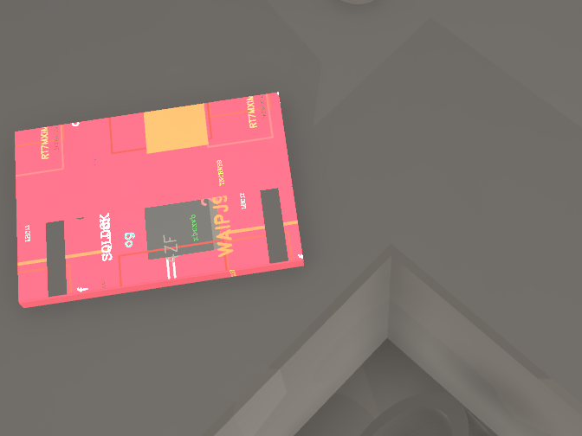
depth from camera for the book near [153, 201]
Report lengths in m. Tell me briefly.

0.790 m from the camera.

I'd like the distance from the camera to the spot at pixel [554, 411]. Report lengths in m. Tell me briefly.

0.573 m, roughly.

Give the depth of the spot at pixel [103, 298] relative to the camera. Report lengths in m. Tell me briefly.

0.774 m from the camera.

Judging from the image, how far is the spot at pixel [546, 22] from the book near [153, 201] in m? Tell me briefly.

roughly 0.362 m

